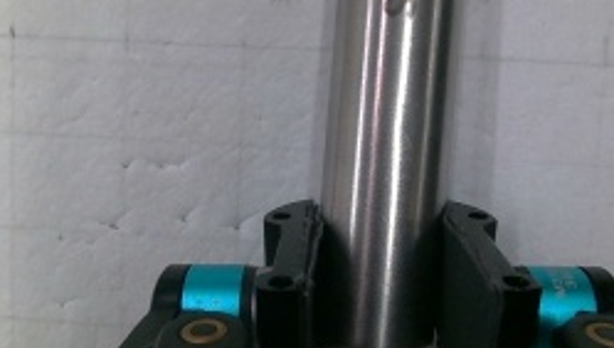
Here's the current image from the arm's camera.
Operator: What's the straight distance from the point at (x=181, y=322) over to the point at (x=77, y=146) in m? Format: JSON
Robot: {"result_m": 0.059}
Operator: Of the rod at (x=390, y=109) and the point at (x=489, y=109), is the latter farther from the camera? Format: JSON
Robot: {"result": true}
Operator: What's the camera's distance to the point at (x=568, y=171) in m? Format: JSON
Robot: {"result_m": 0.105}
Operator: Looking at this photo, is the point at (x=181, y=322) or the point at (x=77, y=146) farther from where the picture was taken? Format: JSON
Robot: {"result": "point at (x=77, y=146)"}
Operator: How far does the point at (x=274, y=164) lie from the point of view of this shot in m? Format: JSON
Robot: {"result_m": 0.109}
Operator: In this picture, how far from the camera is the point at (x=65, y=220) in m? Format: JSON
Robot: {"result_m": 0.112}
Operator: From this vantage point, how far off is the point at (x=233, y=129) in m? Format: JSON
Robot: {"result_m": 0.110}
